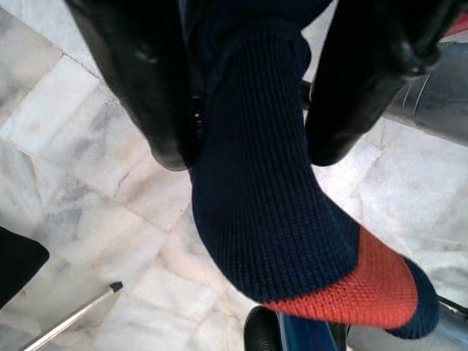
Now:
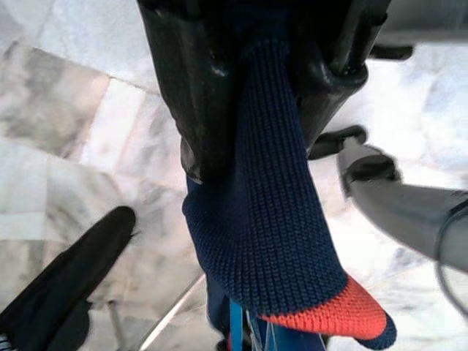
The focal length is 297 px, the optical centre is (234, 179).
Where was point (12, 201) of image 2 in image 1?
out of view
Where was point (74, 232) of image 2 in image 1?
out of view
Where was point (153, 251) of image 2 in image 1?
[57, 254]
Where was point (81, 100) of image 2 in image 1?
[21, 67]
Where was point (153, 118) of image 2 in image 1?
[99, 111]
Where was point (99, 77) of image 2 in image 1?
[50, 49]
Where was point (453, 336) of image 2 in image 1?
out of view
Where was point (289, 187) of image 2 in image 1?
on the gripper
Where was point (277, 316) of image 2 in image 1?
on the gripper
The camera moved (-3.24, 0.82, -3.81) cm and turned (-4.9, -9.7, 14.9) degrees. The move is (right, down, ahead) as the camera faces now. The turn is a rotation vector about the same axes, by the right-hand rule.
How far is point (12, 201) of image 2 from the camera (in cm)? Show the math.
In image 1: out of view, so can't triangulate
Estimated depth ~ 98.5 cm
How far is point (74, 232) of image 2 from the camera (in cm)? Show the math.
In image 1: out of view, so can't triangulate
Estimated depth ~ 100.7 cm
